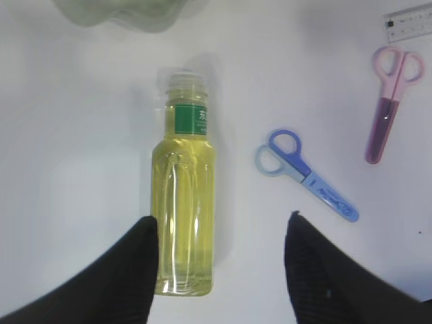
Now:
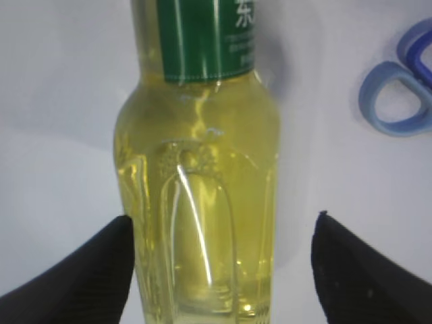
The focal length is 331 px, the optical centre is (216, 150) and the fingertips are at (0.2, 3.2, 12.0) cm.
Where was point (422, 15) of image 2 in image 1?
[274, 127]
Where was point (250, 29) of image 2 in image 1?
[204, 121]
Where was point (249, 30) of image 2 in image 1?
[204, 121]
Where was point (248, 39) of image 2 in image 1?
[204, 123]
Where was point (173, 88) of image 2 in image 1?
[177, 136]
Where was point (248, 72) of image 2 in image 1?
[203, 134]
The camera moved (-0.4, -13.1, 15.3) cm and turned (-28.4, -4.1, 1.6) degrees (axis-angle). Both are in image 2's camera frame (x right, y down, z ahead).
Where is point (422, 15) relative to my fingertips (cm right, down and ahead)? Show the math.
In image 1: (274, 127)
Lens distortion: small
Without the rotation = (274, 127) rotated by (28.4, 4.1, -1.6) degrees = (309, -65)
Parallax in x = 309 - 422 = -113 px
Pixels from centre = 309 - 216 = 93 px
Depth = (focal length * move right - pixels from centre * move ahead) / parallax = (331 * (-0.4) - 93 * 15.3) / (-113) = (-132.4 - 1422.9) / (-113) = -1555.3 / (-113) = 13.8 cm
Right of the camera = (x - centre x) * depth / focal length = (422 - 216) * 13.8 / 331 = 8.6 cm
Down from the camera = (y - centre y) * depth / focal length = (15 - 150) * 13.8 / 331 = -5.6 cm
From the fingertips = (right, down, depth) - fingertips = (8.6, -5.6, 13.8) - (0.2, 3.2, 12.0) = (8.4, -8.8, 1.8) cm
Between the fingers? no
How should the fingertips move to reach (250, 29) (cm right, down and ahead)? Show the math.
In image 1: (204, 121)
Lens distortion: small
Without the rotation = (204, 121) rotated by (28.4, 4.1, -1.6) degrees = (225, -68)
Parallax in y = -68 - 29 = -97 px
Pixels from centre = -68 - 150 = -218 px
Depth = (focal length * move down - pixels from centre * move ahead) / parallax = (331 * (-13.1) - (-218) * 15.3) / (-97) = (-4336.1 - (-3335.4)) / (-97) = -1000.7 / (-97) = 10.3 cm
Right of the camera = (x - centre x) * depth / focal length = (250 - 216) * 10.3 / 331 = 1.1 cm
Down from the camera = (y - centre y) * depth / focal length = (29 - 150) * 10.3 / 331 = -3.8 cm
From the fingertips = (right, down, depth) - fingertips = (1.1, -3.8, 10.3) - (0.2, 3.2, 12.0) = (0.9, -7.0, -1.7) cm
Between the fingers? no
